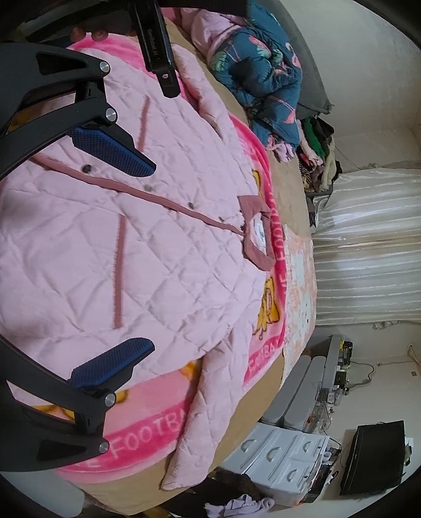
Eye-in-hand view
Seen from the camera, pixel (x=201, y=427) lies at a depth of 29.1 centimetres.
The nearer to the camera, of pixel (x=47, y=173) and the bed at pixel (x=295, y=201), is pixel (x=47, y=173).
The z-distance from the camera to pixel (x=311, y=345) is 246.0 centimetres.
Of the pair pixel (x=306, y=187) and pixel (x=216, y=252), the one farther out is pixel (x=306, y=187).
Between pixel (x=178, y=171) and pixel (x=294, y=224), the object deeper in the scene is pixel (x=294, y=224).
